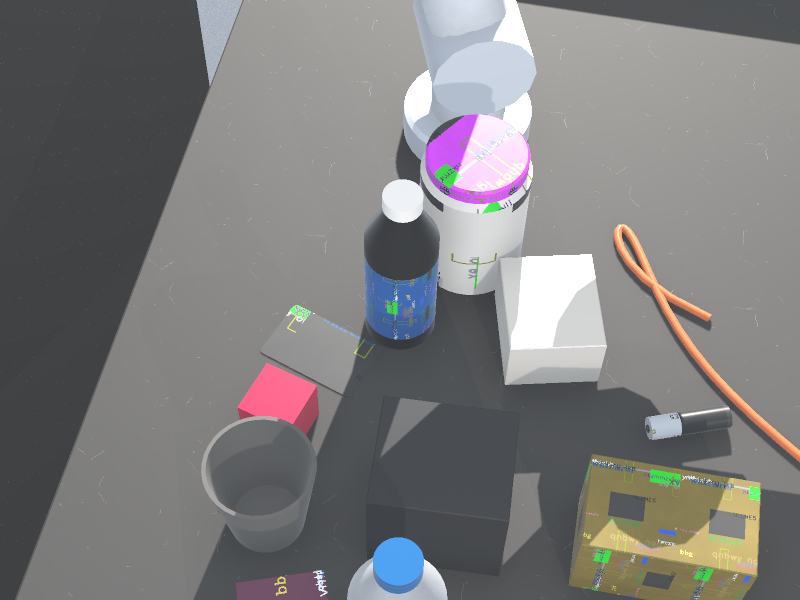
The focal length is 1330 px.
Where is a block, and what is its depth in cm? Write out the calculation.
Pixel: (281, 398)
Edge pixels: (249, 389), (315, 418)
Size in the image = sqrt((315 - 249)^2 + (418 - 389)^2) = 72 px
Actual size ≈ 5.8 cm
Depth = focal length * actual size / size in the image = 1330 * 5.8 / 72 = 107.1 cm
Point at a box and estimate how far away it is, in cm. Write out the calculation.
Pixel: (665, 532)
Edge pixels: (577, 519), (757, 550)
Size in the image = sqrt((757 - 577)^2 + (550 - 519)^2) = 183 px
Actual size ≈ 12.3 cm
Depth = focal length * actual size / size in the image = 1330 * 12.3 / 183 = 89.4 cm
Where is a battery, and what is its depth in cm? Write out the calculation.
Pixel: (688, 422)
Edge pixels: (646, 428), (731, 415)
Size in the image = sqrt((731 - 646)^2 + (428 - 415)^2) = 86 px
Actual size ≈ 6.8 cm
Depth = focal length * actual size / size in the image = 1330 * 6.8 / 86 = 105.2 cm
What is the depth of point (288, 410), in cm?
100.2
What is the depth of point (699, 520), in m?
0.923
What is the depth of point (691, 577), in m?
0.922
